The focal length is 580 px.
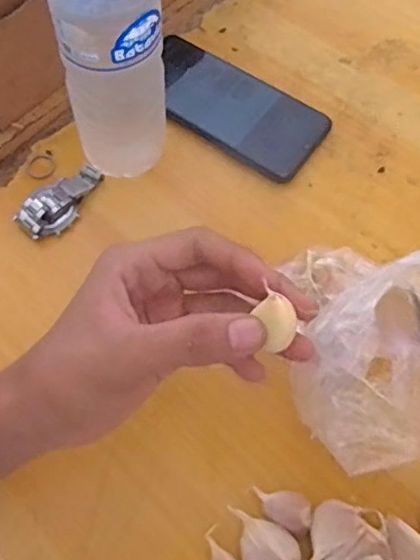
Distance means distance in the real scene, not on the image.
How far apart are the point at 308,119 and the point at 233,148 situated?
0.067 meters

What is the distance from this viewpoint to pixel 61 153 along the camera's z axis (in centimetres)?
43.9

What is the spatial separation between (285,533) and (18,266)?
0.229 meters

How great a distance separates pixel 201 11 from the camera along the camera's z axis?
19.64 inches

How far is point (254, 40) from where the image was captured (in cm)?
49.0

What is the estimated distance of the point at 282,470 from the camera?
1.187ft

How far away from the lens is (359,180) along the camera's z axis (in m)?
0.433

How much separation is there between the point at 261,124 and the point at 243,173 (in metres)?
0.042

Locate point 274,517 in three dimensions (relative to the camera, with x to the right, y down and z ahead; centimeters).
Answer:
(3.2, 12.1, 34.3)

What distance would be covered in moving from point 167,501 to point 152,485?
0.011 m

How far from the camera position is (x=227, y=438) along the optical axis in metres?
0.366

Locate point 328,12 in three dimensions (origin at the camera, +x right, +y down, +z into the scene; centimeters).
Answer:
(10.9, -24.5, 50.5)

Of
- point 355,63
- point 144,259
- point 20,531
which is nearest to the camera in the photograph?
point 144,259

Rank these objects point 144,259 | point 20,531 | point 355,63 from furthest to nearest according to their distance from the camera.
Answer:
1. point 355,63
2. point 20,531
3. point 144,259

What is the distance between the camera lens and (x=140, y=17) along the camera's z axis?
0.291 metres

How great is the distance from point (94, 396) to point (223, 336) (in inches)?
2.53

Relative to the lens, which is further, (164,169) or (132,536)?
(164,169)

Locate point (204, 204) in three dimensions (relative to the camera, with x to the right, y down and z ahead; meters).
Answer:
(-0.005, -0.058, 0.432)

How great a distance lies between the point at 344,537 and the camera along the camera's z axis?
0.332m

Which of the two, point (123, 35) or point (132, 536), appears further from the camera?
point (132, 536)

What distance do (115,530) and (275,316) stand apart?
0.163 metres

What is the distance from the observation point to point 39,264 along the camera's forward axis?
403 millimetres

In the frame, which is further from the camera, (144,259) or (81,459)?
(81,459)
